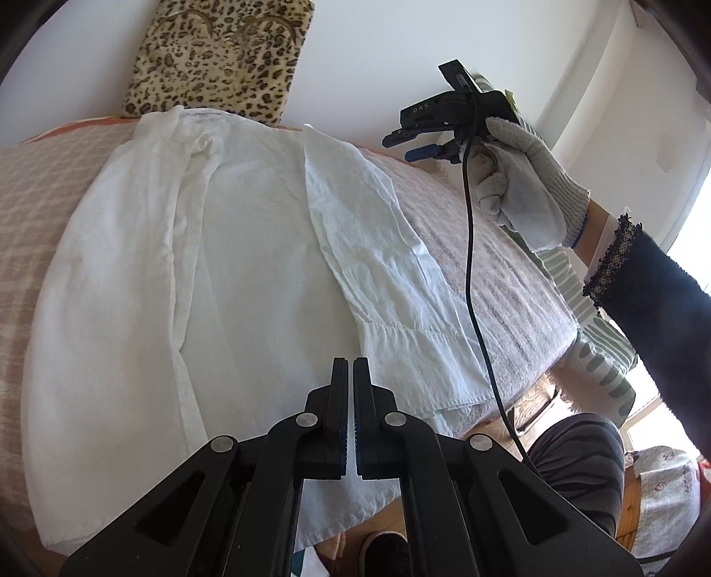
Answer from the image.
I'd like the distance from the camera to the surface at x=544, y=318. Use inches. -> That's 13.5 in.
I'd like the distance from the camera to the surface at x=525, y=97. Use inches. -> That's 28.0 in.
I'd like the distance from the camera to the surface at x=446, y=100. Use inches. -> That's 7.8 in.
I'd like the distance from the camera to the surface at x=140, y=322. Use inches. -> That's 4.5 in.
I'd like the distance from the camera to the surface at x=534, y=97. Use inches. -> That's 28.4 in.
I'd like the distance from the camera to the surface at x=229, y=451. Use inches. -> That's 2.4 in.
